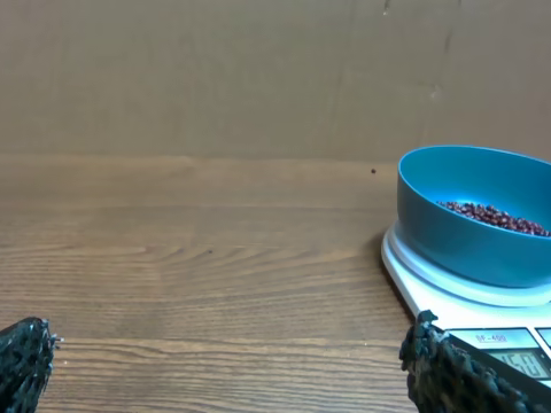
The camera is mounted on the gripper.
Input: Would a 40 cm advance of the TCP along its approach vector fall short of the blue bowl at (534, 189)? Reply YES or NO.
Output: NO
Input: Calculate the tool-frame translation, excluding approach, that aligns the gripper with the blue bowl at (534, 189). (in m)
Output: 0.299 m right and 0.073 m down
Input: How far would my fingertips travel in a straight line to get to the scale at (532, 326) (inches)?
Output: Roughly 12.2 in
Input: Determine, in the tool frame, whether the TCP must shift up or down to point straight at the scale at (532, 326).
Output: Down
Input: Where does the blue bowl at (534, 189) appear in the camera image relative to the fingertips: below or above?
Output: Above
